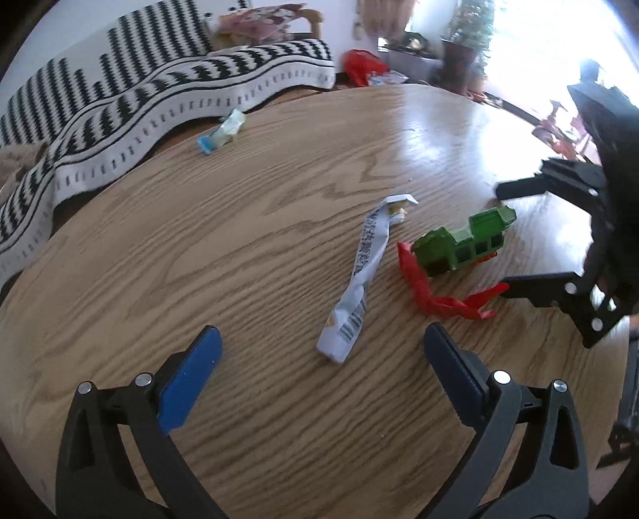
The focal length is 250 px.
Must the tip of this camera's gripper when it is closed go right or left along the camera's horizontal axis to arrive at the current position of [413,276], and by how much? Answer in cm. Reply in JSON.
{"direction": "right", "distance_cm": 4.9}

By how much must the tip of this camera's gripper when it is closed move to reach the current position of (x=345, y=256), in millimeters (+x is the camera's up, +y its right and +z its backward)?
(37, 16, -16)

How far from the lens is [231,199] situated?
0.178 meters

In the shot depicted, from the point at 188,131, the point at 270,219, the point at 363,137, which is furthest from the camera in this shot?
the point at 188,131

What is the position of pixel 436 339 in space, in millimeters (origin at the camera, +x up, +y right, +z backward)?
(-35, 52, -97)

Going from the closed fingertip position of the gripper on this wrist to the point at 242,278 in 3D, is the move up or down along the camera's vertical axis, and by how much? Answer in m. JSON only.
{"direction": "up", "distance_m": 0.024}

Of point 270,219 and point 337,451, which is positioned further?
point 270,219

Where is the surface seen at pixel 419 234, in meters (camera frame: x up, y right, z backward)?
(0.017, 0.068, -0.156)

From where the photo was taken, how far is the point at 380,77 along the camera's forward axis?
1692mm

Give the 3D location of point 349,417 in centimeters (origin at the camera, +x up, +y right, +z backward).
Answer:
(-7.2, 1.4, -9.5)

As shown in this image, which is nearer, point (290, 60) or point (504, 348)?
point (504, 348)

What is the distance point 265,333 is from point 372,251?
0.230 feet

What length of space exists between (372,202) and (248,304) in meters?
0.111

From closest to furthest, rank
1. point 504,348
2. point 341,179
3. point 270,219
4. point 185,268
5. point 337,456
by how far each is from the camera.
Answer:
point 337,456
point 504,348
point 185,268
point 270,219
point 341,179

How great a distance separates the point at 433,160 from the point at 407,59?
2.439 m

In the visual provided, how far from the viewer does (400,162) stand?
8.14 inches

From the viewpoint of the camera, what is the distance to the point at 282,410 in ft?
0.318

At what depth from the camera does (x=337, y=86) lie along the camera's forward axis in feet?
5.561

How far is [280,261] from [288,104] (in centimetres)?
26.6

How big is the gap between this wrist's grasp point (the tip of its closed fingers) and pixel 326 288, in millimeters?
20

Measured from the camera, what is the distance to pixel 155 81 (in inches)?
19.52

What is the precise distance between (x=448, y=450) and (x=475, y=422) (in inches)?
1.97

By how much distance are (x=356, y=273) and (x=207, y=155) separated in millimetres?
206

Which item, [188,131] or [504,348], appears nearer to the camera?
[504,348]

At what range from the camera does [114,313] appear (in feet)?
0.399

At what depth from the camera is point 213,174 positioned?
0.659ft

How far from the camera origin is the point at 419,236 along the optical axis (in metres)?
0.155
